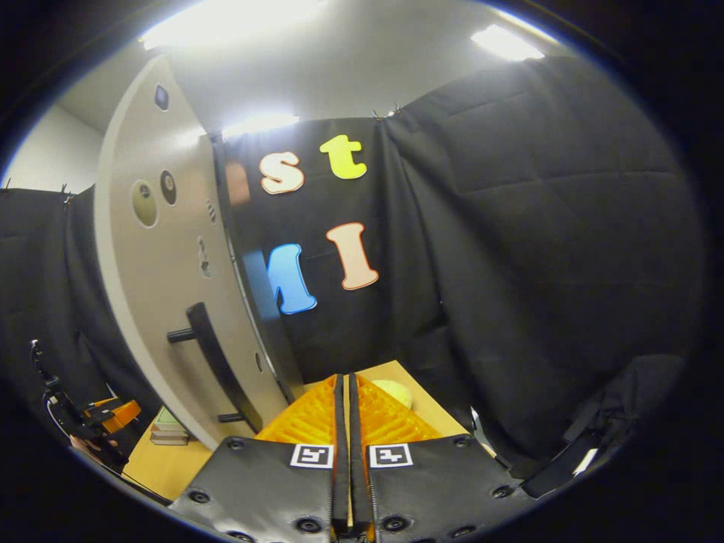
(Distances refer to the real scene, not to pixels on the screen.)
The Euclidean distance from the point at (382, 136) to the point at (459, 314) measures 1052 mm.
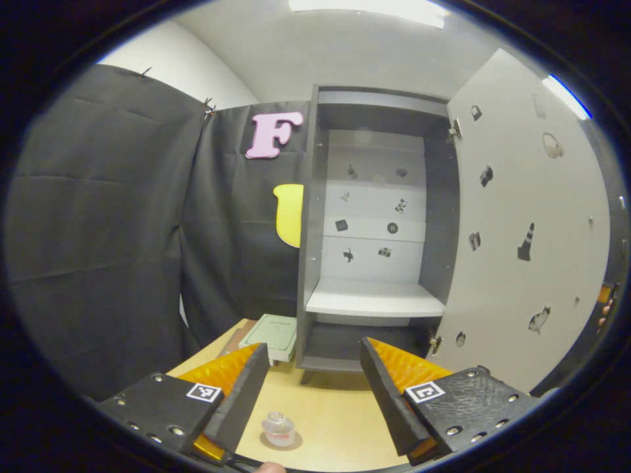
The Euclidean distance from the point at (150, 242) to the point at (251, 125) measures 948 mm.
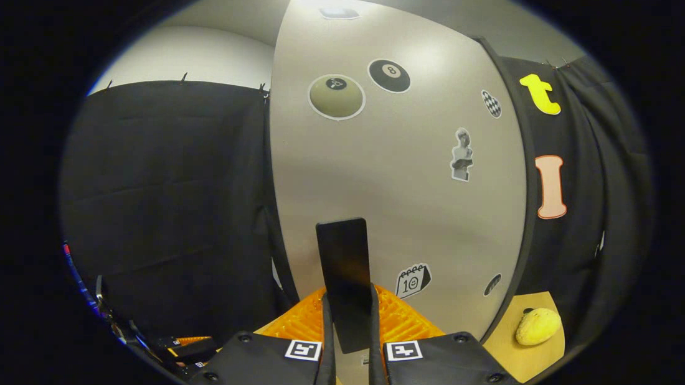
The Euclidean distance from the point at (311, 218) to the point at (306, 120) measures 86 mm.
